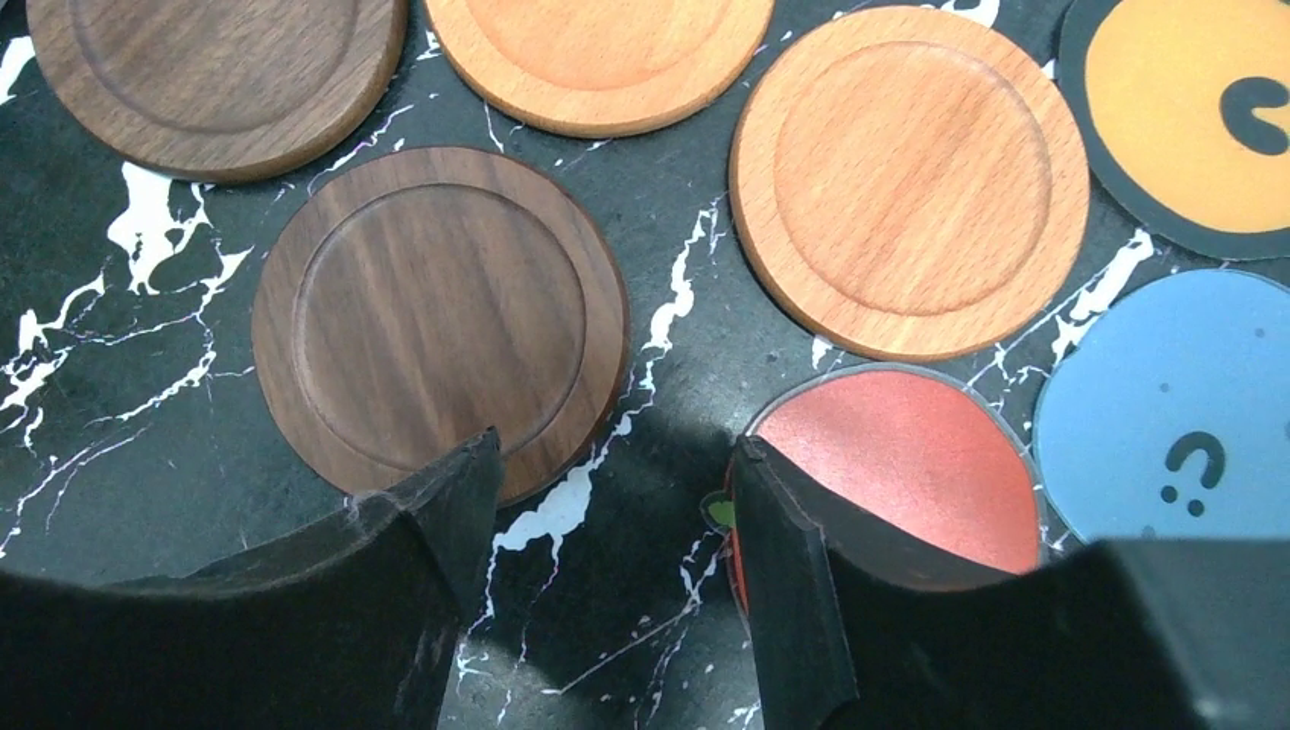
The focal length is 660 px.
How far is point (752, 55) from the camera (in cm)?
16.6
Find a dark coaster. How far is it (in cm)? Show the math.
Position in the image: (441, 312)
Edge pixels: (254, 309), (627, 335)
Apparent size = sqrt((627 - 254)^2 + (335 - 309)^2) = 374 px
Physical size: about 9.0 cm
Distance from the camera = focal length * physical size / apparent size = 660 * 9.0 / 374 = 15.9 cm
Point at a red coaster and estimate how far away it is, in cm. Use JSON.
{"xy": [898, 457], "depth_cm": 16.3}
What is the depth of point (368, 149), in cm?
16.6
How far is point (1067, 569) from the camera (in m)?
0.04
